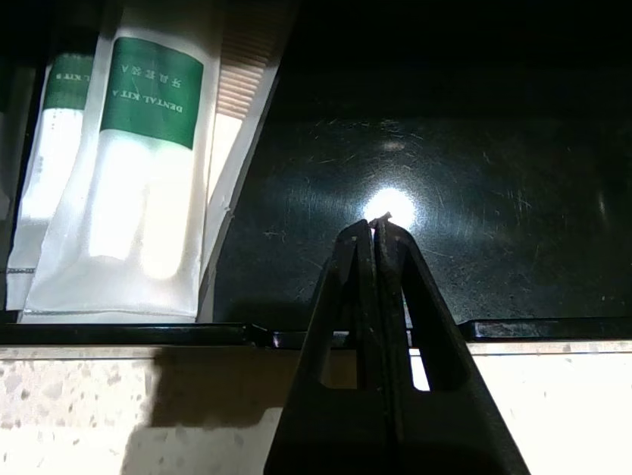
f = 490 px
the white packet at (67, 72) length estimate = 7.8 cm.
depth reading for the white packet at (67, 72) = 14.3 cm.
